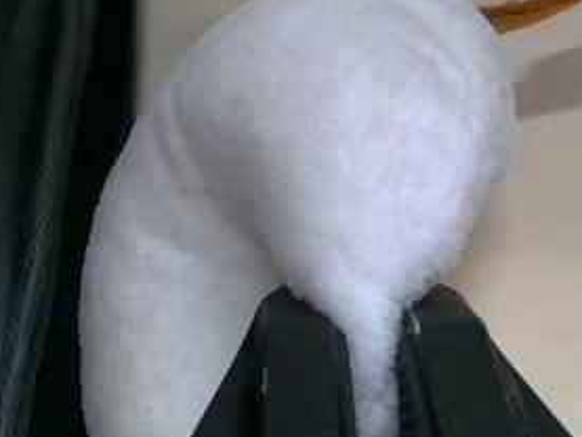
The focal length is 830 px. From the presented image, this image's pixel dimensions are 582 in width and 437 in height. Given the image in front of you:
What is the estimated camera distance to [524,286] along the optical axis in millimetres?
122

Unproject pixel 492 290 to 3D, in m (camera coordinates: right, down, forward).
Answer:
(0.029, 0.011, 0.122)

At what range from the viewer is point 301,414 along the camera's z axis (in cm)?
6.7

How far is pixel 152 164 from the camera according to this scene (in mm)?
107

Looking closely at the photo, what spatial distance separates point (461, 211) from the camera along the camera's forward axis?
0.09 meters

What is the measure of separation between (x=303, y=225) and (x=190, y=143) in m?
0.03

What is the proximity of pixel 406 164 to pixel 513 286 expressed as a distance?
4.6cm

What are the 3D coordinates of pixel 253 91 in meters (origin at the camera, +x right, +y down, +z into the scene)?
(-0.004, -0.014, 0.094)

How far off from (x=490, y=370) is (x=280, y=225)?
0.03 meters

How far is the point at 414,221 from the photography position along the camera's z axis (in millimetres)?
81

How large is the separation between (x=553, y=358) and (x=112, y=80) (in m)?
0.09

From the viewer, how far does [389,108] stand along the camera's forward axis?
0.286 feet

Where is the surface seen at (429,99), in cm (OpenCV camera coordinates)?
(1.5, -1.3, 8.9)

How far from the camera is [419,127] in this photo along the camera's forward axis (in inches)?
3.41

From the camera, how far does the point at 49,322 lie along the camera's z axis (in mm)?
109

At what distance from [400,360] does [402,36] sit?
0.127ft

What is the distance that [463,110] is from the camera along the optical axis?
9.0 centimetres
